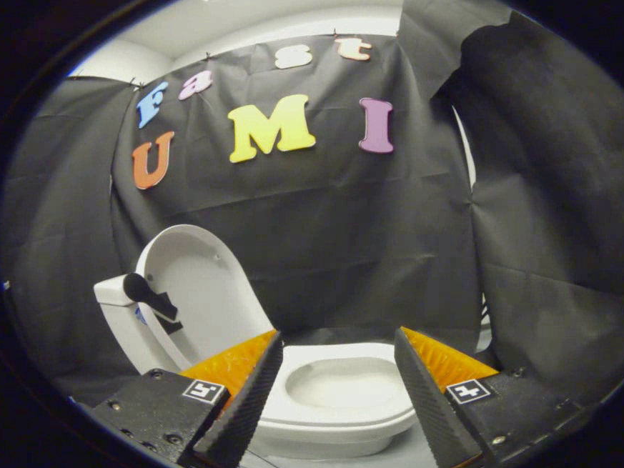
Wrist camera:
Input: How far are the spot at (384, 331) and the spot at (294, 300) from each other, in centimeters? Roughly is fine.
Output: 50
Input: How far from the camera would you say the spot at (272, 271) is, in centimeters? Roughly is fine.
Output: 108
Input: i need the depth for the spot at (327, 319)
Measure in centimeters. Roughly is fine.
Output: 109
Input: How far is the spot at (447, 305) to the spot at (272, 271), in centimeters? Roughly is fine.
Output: 86
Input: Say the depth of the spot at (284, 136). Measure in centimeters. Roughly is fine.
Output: 94
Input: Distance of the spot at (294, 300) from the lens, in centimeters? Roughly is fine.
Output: 109
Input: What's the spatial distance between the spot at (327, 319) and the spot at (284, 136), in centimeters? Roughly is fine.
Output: 102
